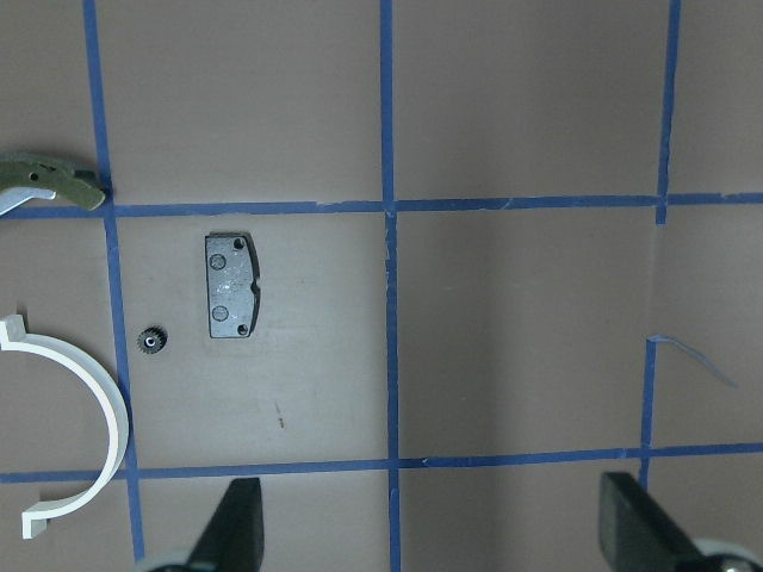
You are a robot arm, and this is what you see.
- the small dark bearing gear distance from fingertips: 15.4in.
